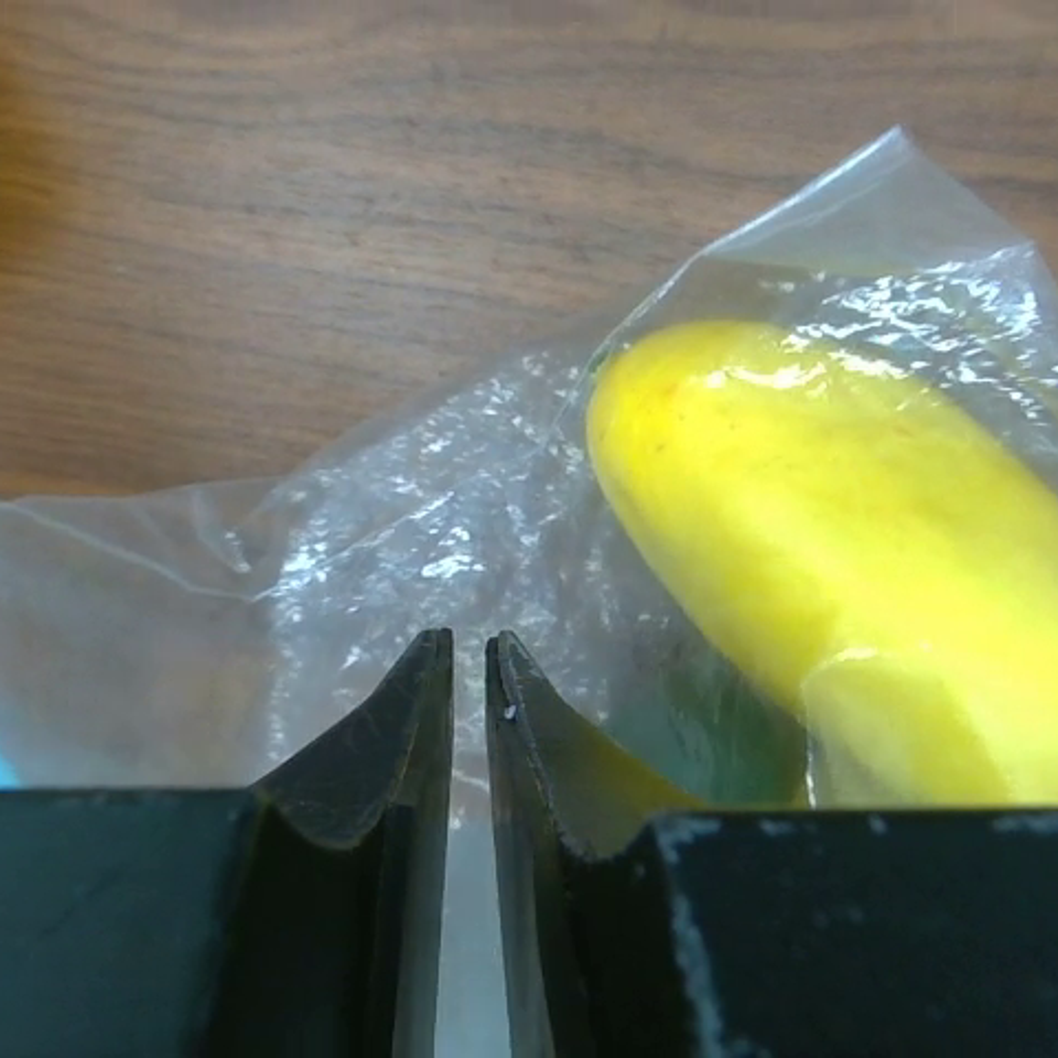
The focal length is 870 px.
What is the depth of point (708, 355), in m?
0.150
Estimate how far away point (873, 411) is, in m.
0.137
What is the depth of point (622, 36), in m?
0.185
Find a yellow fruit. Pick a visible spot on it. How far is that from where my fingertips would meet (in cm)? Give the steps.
Where the fingertips would meet: pixel (465, 647), depth ≈ 14.9 cm
Yellow fruit: pixel (849, 538), depth ≈ 12.9 cm
Ahead = object depth − fingertip depth = 12.9 − 14.9 = -2.0 cm
Right of the fingertips ≈ 5.7 cm
Down from the fingertips ≈ -1.8 cm
Distance = √(ahead² + right² + down²) = √((-2.0)² + 5.7² + (-1.8)²) = 6.3 cm
